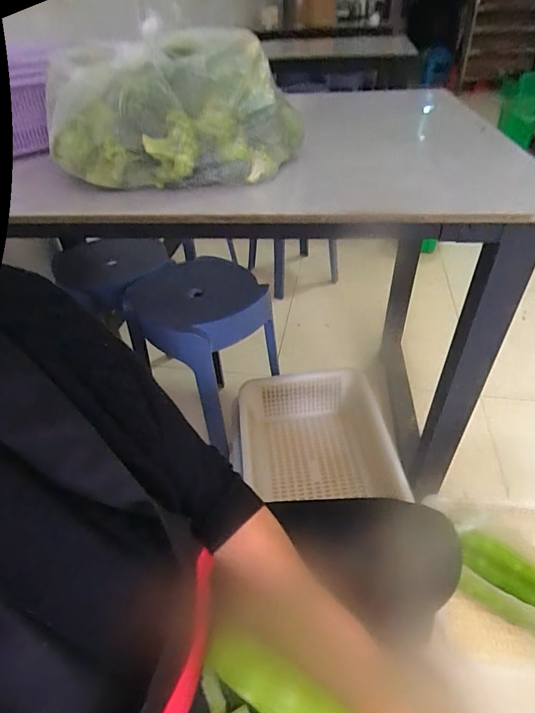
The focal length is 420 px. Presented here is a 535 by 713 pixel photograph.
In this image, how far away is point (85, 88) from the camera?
492mm

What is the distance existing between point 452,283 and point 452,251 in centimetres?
12.2

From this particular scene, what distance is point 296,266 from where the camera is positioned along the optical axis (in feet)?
6.283

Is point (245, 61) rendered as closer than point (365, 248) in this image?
Yes

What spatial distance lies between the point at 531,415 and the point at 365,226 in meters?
0.927

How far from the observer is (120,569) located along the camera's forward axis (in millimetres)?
225

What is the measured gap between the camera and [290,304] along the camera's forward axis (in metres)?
1.557

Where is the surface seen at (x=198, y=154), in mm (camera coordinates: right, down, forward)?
(-76, -225, 460)

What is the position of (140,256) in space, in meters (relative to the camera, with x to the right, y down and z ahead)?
(-0.289, -0.230, 0.948)

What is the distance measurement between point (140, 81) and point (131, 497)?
0.452 m

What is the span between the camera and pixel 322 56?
1909mm

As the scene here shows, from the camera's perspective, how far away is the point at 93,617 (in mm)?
212

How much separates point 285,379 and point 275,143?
1.862ft

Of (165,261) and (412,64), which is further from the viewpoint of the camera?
(412,64)

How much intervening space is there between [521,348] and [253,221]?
1161mm

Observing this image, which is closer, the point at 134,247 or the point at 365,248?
the point at 134,247

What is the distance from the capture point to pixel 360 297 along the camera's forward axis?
1621mm

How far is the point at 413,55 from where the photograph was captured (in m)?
1.804

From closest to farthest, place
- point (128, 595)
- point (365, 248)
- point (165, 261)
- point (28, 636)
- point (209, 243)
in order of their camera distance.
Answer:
point (28, 636)
point (128, 595)
point (165, 261)
point (365, 248)
point (209, 243)

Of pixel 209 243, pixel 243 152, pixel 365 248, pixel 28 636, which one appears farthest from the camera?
pixel 209 243

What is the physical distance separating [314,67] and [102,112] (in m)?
1.940

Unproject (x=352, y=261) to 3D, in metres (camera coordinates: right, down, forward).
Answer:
(0.323, -0.360, 1.570)

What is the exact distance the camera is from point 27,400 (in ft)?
0.662
